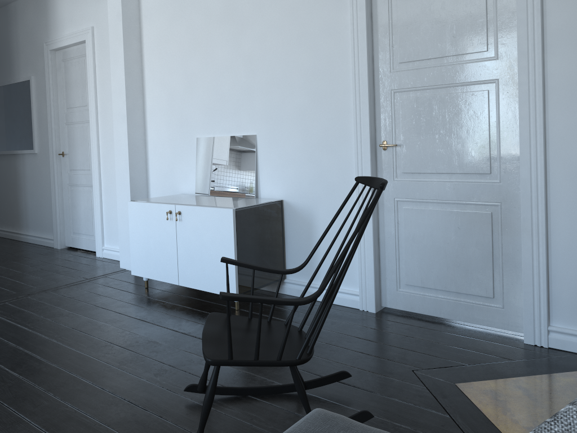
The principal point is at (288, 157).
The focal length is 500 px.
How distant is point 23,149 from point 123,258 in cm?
260

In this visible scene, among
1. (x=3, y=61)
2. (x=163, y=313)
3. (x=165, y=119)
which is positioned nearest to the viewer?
(x=163, y=313)

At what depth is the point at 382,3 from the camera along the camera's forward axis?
3.29 metres

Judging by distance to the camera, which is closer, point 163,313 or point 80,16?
point 163,313

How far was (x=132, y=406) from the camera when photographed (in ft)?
7.39

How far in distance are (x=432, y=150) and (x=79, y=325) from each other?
8.49ft

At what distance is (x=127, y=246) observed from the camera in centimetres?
476

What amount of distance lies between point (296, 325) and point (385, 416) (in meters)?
1.14

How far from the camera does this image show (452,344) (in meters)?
2.79

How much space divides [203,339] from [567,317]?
1.96 m

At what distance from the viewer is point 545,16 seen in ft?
8.72

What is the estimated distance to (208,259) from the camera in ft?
11.6

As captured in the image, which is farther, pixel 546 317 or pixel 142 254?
pixel 142 254

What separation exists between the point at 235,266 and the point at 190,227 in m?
0.50

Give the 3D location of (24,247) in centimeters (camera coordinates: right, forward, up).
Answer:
(-322, 606, -110)

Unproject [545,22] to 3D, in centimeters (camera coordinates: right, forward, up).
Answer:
(138, 266, 72)

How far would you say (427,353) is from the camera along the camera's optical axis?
268 cm

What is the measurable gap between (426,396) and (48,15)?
5699mm

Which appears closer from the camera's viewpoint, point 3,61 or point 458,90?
point 458,90

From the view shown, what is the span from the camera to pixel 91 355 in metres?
2.83

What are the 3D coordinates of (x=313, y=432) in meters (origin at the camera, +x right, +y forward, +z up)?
(0.06, 1.16, -0.64)

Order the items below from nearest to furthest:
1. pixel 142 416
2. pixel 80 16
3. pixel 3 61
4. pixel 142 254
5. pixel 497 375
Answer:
pixel 142 416 → pixel 497 375 → pixel 142 254 → pixel 80 16 → pixel 3 61

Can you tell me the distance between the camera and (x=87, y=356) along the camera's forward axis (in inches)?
111
